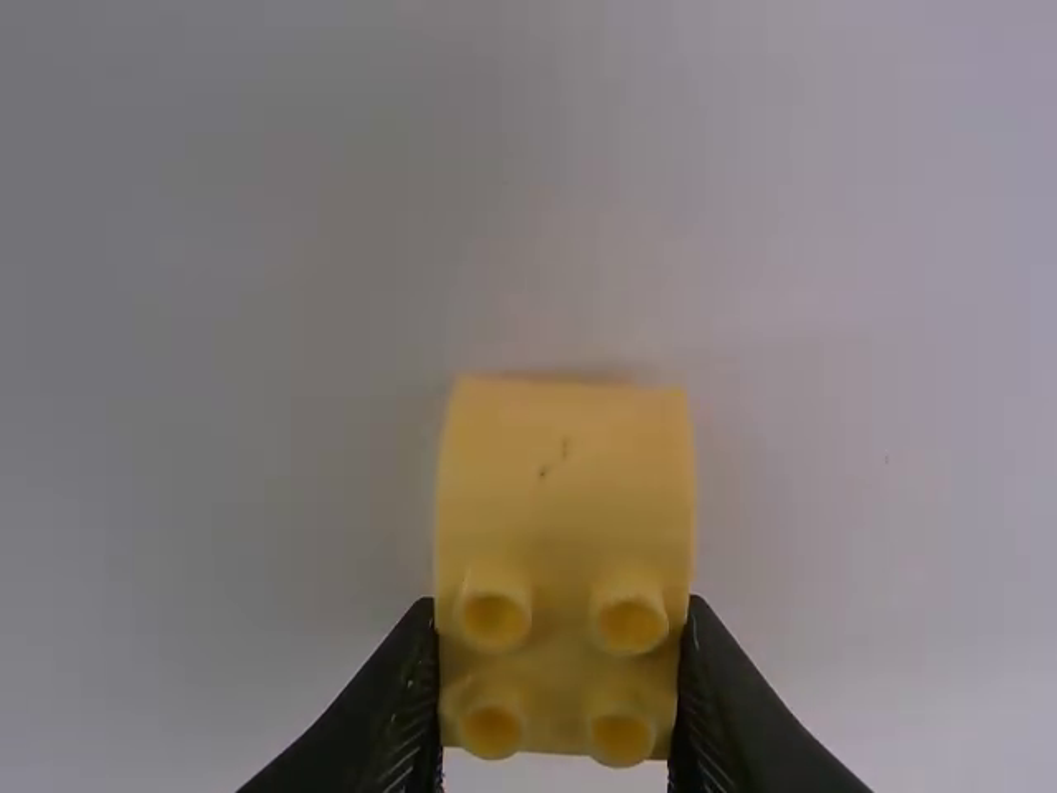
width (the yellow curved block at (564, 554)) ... 0.033 m
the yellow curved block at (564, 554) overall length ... 0.050 m
